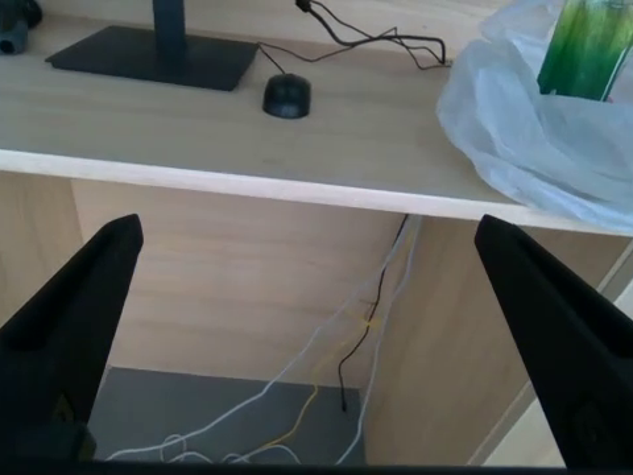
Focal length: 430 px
The camera sees the bag at <598, 132> at a depth of 0.29 metres.
The depth at the surface at <533, 98> is 0.34 metres.
Between the surface at <42, 75> and the surface at <526, 426>, the one closer to the camera is the surface at <42, 75>.
